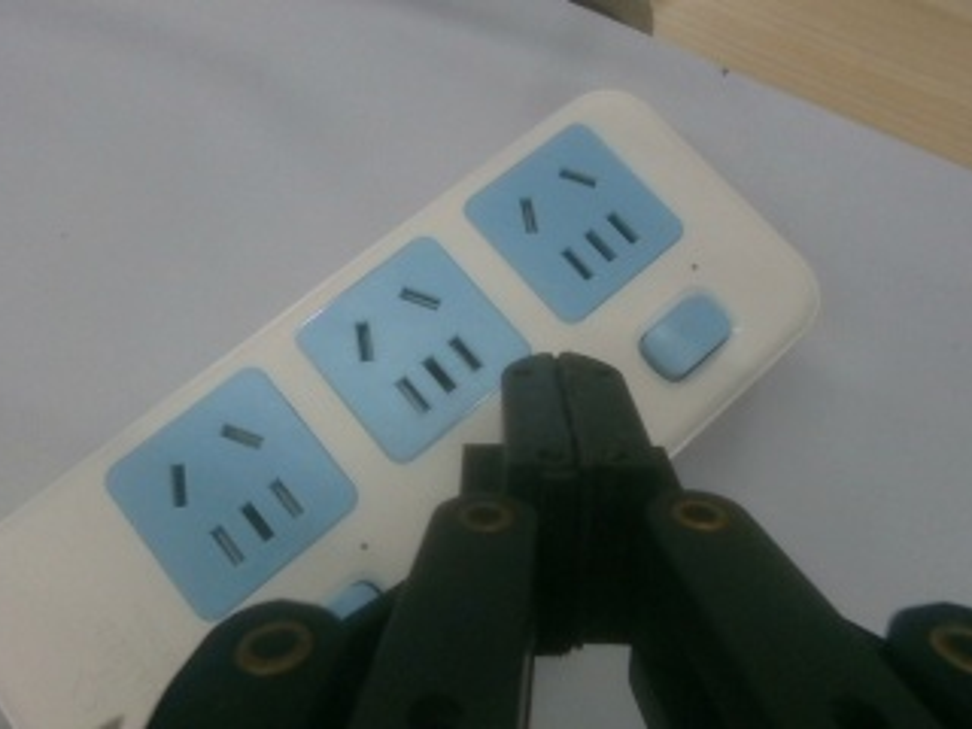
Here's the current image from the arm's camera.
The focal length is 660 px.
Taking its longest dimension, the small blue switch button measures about 1.9 cm.
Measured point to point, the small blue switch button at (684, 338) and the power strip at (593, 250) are 2.5 cm apart.
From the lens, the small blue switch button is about 12.9 cm away.
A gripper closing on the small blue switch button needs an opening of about 1.1 cm.
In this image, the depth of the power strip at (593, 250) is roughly 13.4 cm.
